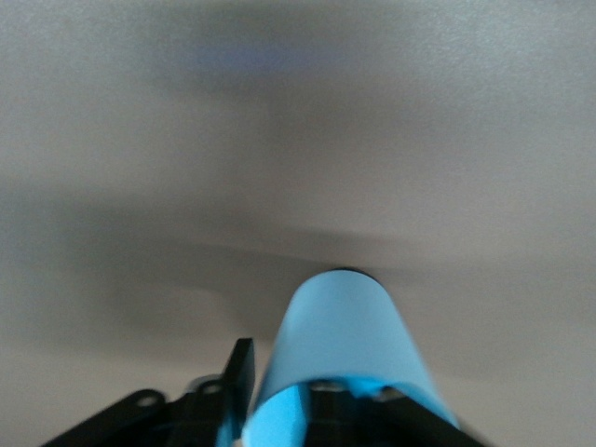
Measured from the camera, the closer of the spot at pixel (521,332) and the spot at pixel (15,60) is the spot at pixel (15,60).
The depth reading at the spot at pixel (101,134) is 0.17 m.
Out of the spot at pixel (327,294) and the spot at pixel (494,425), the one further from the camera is the spot at pixel (494,425).
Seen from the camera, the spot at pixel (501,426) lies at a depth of 0.23 m.
